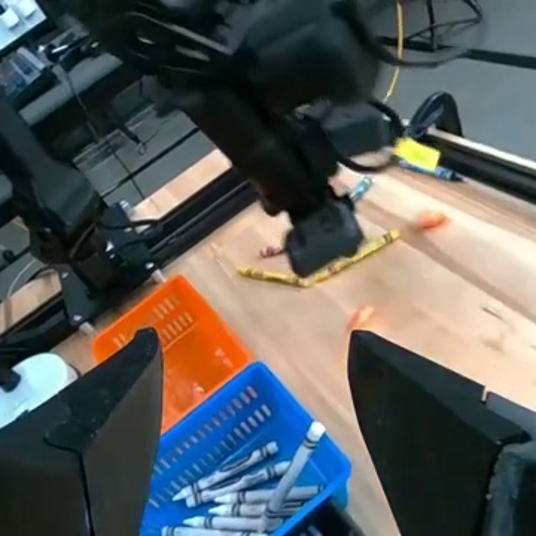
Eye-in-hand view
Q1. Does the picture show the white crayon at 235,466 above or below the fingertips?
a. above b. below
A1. b

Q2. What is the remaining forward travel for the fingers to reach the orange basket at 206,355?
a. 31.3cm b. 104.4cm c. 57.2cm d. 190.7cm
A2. a

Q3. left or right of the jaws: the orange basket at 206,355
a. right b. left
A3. b

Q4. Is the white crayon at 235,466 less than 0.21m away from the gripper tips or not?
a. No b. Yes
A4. a

